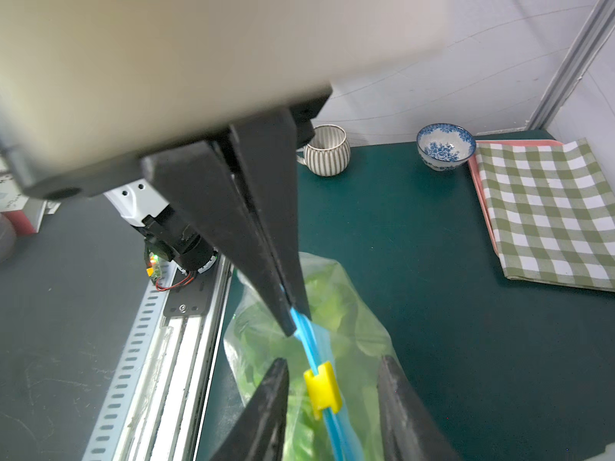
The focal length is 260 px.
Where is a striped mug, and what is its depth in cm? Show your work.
Position in the image: (325, 159)
Opposite edges: (314, 173), (342, 128)
Apparent size = √((342 - 314)² + (173 - 128)²) = 53 px
Actual size ≈ 11.3 cm
Distance from the camera = focal length · actual size / apparent size = 260 · 11.3 / 53 = 55.4 cm
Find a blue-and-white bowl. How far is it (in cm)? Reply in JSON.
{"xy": [446, 145], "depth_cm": 59.0}
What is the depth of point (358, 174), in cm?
60.4
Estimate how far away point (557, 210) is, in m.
0.51
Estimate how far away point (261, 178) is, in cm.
8.2
